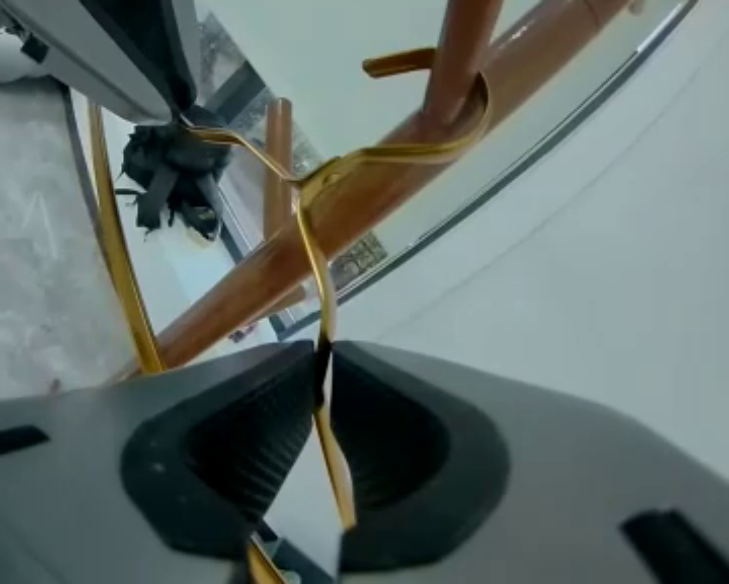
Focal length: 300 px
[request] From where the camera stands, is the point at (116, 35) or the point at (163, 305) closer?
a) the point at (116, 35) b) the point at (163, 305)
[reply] a) the point at (116, 35)
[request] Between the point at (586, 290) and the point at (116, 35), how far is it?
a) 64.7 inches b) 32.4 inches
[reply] b) 32.4 inches
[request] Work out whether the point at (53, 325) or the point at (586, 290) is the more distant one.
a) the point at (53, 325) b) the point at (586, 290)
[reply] a) the point at (53, 325)
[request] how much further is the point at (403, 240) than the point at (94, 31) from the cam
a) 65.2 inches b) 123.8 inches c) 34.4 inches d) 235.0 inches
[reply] c) 34.4 inches
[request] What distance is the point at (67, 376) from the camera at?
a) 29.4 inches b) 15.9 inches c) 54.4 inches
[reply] a) 29.4 inches
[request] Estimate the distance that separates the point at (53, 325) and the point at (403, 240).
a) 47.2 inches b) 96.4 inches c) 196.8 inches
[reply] a) 47.2 inches
